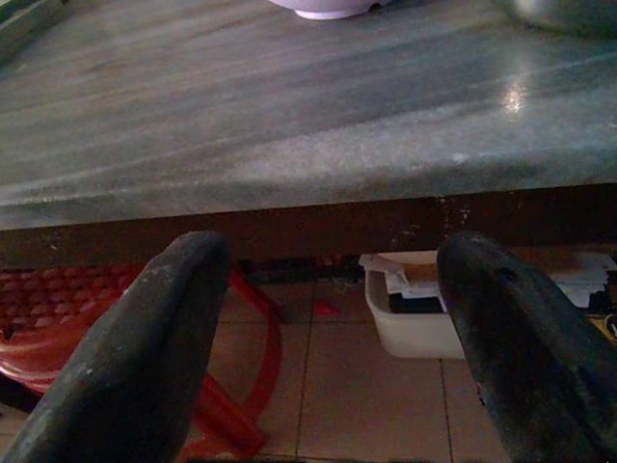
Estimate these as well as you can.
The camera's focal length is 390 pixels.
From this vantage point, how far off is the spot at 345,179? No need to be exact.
~0.14 meters.
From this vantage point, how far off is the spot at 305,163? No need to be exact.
~0.14 meters.
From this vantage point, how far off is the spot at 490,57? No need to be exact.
~0.16 meters.
